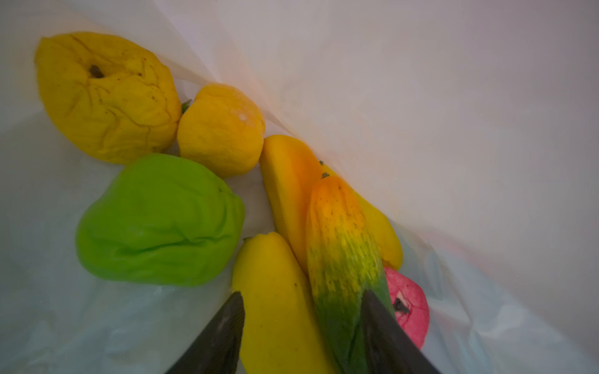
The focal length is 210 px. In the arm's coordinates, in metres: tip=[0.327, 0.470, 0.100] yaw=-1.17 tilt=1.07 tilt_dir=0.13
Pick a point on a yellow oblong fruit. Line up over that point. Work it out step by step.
Yellow oblong fruit: pixel (272, 291)
Going straight down, the gripper lands at: (272, 305)
Offset right in the image ≈ 0.000 m
Offset up in the image ≈ 0.007 m
Image right, in the arm's axes = (cos(yaw), sin(yaw)) = (cos(-1.17), sin(-1.17)) = (0.390, -0.921)
Image up, in the arm's axes = (-sin(yaw), cos(yaw)) = (0.921, 0.390)
Move = offset right × image right + offset up × image up = 0.000 × (0.390, -0.921) + 0.007 × (0.921, 0.390) = (0.006, 0.003) m
Target = tip + move = (0.327, 0.470) + (0.006, 0.003) = (0.333, 0.473) m
Distance to move = √(0.006² + 0.003²) = 0.007 m
Lined up before the move (within 0.02 m)? 0.007 < 0.02, so yes
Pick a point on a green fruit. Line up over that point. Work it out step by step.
Green fruit: pixel (158, 220)
Going straight down, the gripper lands at: (272, 305)
Offset right in the image ≈ -0.066 m
Offset up in the image ≈ 0.032 m
Image right, in the arm's axes = (cos(yaw), sin(yaw)) = (cos(-1.17), sin(-1.17)) = (0.390, -0.921)
Image up, in the arm's axes = (-sin(yaw), cos(yaw)) = (0.921, 0.390)
Move = offset right × image right + offset up × image up = -0.066 × (0.390, -0.921) + 0.032 × (0.921, 0.390) = (0.004, 0.073) m
Target = tip + move = (0.327, 0.470) + (0.004, 0.073) = (0.331, 0.543) m
Distance to move = √(0.004² + 0.073²) = 0.073 m
Lined up before the move (within 0.02 m)? 0.073 ≥ 0.02, so no
